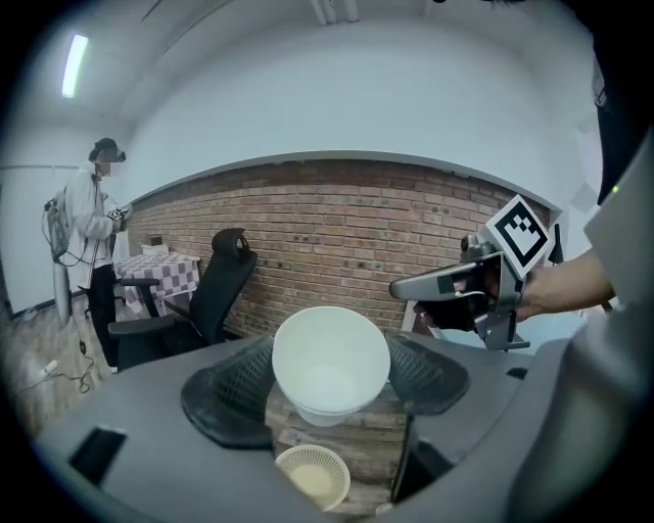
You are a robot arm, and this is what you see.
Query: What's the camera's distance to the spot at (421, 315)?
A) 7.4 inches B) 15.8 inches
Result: A
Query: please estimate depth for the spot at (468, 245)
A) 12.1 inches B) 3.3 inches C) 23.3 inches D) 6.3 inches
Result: D
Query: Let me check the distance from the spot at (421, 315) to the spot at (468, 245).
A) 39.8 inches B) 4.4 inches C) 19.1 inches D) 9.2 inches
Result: B
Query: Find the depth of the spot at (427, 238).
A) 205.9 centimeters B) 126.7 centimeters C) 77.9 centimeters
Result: C
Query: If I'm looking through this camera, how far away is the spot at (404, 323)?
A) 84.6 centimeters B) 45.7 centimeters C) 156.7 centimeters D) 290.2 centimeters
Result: A
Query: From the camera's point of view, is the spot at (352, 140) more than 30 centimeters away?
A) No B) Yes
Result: B
